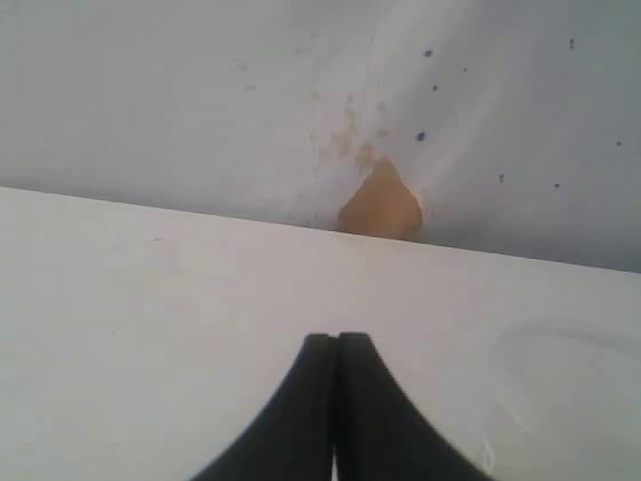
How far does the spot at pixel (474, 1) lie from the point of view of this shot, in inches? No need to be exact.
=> 21 inches
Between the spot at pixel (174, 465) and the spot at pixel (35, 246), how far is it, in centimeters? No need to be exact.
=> 29 centimeters
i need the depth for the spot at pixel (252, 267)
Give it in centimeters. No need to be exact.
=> 55 centimeters
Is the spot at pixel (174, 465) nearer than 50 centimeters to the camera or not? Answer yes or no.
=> yes
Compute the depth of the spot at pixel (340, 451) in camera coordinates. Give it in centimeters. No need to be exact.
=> 10 centimeters
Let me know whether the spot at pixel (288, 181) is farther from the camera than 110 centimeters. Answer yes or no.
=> no
